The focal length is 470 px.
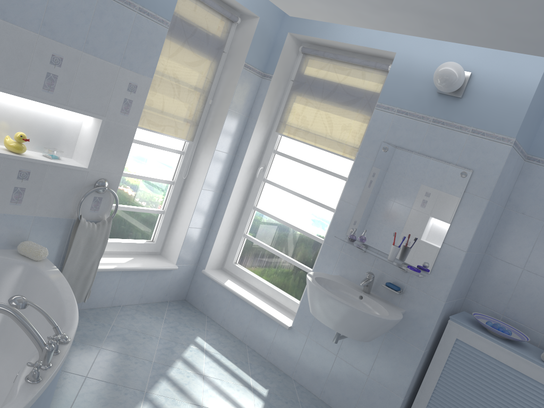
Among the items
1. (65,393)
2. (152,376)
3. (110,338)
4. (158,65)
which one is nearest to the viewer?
(65,393)

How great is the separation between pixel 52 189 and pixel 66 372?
1054mm

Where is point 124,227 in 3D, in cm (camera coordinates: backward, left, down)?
(-359, 112, 18)

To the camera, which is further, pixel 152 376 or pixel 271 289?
pixel 271 289

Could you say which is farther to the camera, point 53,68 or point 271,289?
point 271,289

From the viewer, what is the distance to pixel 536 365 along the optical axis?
8.61 feet

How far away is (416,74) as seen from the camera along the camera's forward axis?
3.09 meters

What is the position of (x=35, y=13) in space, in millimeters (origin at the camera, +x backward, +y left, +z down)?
(-2414, 1210, -976)

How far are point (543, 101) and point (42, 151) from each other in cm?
310

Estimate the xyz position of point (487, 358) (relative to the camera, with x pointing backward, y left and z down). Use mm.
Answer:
(-2777, -1270, 910)

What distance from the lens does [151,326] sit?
3.42 metres

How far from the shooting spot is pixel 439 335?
3052 mm

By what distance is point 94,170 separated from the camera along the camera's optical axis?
118 inches

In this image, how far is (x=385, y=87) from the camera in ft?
10.5

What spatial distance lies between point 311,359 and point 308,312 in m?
0.33

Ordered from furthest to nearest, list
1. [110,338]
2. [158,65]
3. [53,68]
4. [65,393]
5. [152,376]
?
[158,65]
[110,338]
[152,376]
[53,68]
[65,393]

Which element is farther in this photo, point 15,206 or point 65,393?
point 15,206

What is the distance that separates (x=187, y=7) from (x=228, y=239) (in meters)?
1.89

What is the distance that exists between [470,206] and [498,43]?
938mm

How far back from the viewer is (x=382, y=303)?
296 cm

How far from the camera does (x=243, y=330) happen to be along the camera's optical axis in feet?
12.2

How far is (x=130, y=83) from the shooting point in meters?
2.97

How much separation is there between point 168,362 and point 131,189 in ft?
4.20
